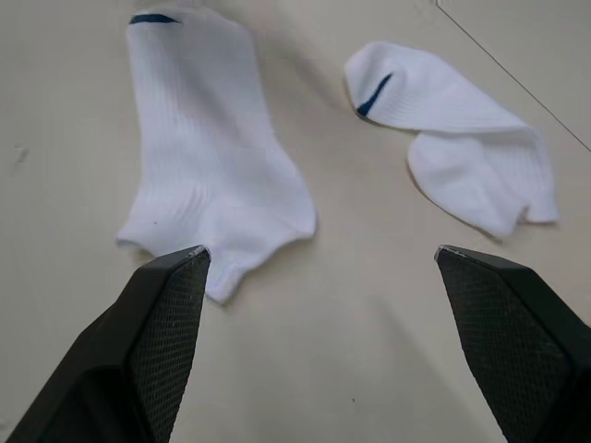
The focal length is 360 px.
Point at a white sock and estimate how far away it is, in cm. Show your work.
Location: (478, 161)
Edge pixels: (347, 62), (556, 219)
Size in pixels = sqrt((556 - 347)**2 + (219 - 62)**2) = 261 px
Real size ~ 17.4 cm
Distance = focal length * real size / size in pixels = 360 * 17.4 / 261 = 24.0 cm
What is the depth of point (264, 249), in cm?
18.5
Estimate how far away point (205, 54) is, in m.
0.24
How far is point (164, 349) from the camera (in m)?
0.07
